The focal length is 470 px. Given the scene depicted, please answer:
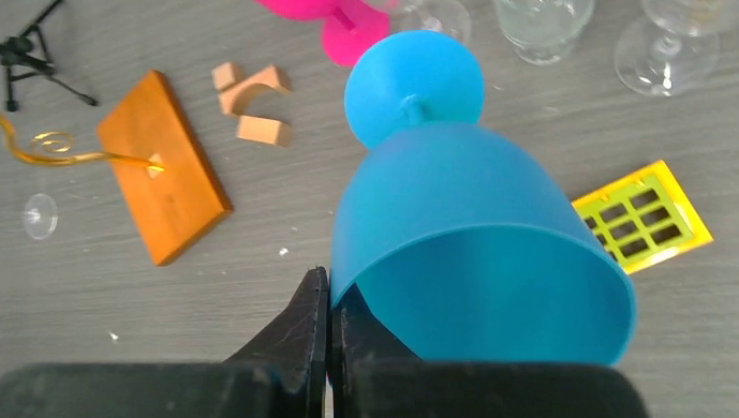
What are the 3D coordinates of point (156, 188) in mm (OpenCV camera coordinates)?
(-255, -25, 538)

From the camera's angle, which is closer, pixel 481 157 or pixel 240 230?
pixel 481 157

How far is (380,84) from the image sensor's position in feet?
0.81

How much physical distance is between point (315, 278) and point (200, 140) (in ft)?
1.52

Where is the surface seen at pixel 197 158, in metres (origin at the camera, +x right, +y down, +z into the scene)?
(-0.196, -0.058, 0.519)

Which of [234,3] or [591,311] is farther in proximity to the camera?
[234,3]

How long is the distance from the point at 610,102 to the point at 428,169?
328 mm

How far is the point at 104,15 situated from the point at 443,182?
0.69m

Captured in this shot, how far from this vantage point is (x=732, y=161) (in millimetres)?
356

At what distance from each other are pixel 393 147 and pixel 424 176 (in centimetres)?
2.7

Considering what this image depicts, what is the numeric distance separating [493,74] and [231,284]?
347mm

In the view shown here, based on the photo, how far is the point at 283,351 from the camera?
0.08 metres

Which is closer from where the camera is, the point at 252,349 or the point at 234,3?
the point at 252,349

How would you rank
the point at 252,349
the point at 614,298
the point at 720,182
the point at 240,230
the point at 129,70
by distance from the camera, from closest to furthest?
the point at 252,349
the point at 614,298
the point at 720,182
the point at 240,230
the point at 129,70

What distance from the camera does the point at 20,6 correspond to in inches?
27.65

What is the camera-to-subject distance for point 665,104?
0.38 metres

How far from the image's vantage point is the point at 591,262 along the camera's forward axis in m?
0.13

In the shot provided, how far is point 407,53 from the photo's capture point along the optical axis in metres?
0.24

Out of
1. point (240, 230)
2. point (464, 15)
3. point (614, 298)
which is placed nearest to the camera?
point (614, 298)

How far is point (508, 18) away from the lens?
0.33 meters

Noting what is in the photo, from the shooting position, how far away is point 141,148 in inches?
21.74

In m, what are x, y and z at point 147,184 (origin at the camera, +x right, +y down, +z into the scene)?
(-0.268, -0.029, 0.543)

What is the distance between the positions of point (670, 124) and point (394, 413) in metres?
0.42
